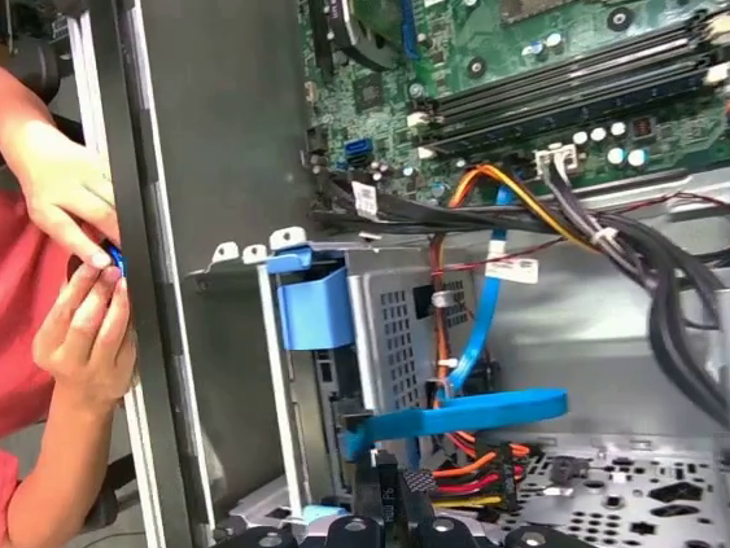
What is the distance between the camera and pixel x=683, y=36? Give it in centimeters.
Approximately 24.6 centimeters.

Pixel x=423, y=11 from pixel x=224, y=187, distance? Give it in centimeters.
Approximately 16.7 centimeters.

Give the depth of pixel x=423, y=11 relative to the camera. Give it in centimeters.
Approximately 31.9 centimeters.

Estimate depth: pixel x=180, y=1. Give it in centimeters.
Approximately 25.1 centimeters.

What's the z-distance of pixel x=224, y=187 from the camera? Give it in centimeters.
Approximately 26.7 centimeters.

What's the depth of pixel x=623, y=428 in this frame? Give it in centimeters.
Approximately 29.0 centimeters.

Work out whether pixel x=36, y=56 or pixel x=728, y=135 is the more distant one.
Pixel x=36, y=56.

